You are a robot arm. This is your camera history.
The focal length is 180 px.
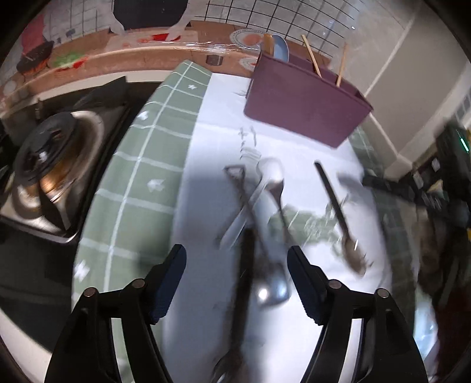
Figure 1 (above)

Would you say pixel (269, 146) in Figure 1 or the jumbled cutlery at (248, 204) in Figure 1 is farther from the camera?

pixel (269, 146) in Figure 1

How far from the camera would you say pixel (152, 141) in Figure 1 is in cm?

17.9cm

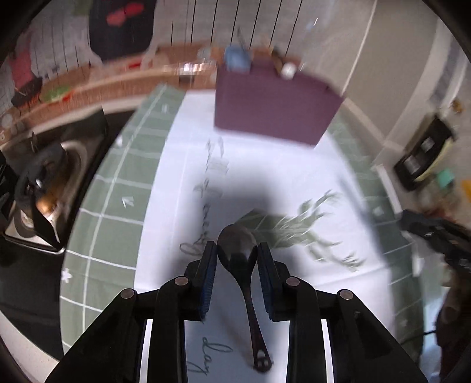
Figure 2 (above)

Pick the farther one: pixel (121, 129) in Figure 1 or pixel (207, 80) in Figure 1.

pixel (207, 80) in Figure 1

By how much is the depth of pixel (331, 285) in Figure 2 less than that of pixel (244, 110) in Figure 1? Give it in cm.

9.7cm

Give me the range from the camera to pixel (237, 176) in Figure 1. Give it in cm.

19.7cm

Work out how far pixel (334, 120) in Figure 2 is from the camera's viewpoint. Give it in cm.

35.5cm

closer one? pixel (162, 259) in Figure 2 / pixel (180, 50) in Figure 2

pixel (162, 259) in Figure 2

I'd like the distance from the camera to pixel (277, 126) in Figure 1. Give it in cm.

25.9cm

